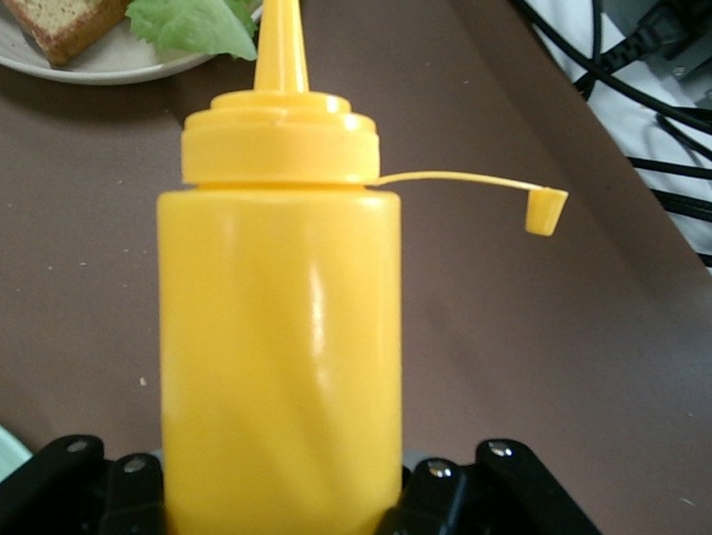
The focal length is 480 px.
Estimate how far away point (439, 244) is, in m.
0.238
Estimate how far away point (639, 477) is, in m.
0.218
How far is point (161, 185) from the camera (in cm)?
23.2
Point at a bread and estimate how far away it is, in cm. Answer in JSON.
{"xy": [66, 12], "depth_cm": 22.5}
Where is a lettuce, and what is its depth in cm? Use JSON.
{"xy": [193, 0], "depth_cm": 19.4}
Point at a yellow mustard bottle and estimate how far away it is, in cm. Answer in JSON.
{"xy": [280, 252], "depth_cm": 7.7}
